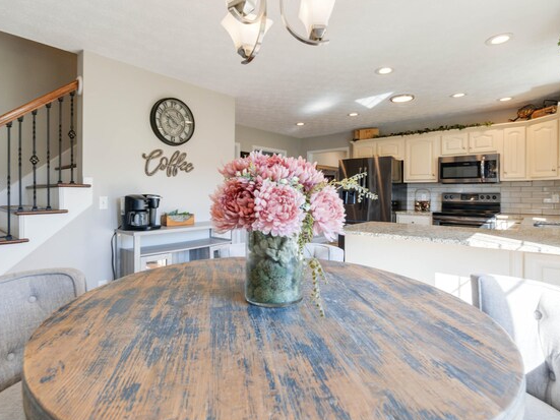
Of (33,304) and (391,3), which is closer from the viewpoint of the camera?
(33,304)

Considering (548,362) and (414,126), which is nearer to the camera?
(548,362)

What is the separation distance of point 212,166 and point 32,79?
2160mm

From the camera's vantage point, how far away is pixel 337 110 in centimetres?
432

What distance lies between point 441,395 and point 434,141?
15.7ft

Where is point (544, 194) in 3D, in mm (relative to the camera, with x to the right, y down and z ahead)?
(3427, -200, 4186)

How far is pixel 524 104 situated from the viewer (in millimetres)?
4166

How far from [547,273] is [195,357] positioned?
191 cm

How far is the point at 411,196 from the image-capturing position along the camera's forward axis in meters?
5.19

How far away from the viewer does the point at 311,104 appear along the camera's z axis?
4013 mm

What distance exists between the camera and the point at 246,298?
886 millimetres

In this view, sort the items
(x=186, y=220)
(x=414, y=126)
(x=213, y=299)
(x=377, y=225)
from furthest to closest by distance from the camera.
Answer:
(x=414, y=126) → (x=186, y=220) → (x=377, y=225) → (x=213, y=299)

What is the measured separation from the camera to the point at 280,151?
5949 mm

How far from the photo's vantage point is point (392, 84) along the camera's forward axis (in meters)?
3.38

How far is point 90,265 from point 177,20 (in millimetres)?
2048

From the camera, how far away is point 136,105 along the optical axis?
2.79m

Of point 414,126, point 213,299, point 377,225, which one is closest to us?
point 213,299

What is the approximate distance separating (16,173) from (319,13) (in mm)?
3586

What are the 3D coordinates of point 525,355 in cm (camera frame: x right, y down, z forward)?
(75, 45, 99)

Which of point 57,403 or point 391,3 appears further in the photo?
point 391,3

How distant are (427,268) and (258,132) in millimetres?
4142

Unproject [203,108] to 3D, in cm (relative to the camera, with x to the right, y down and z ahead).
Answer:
(-86, -114, 339)

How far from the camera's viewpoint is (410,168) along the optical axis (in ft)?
15.9
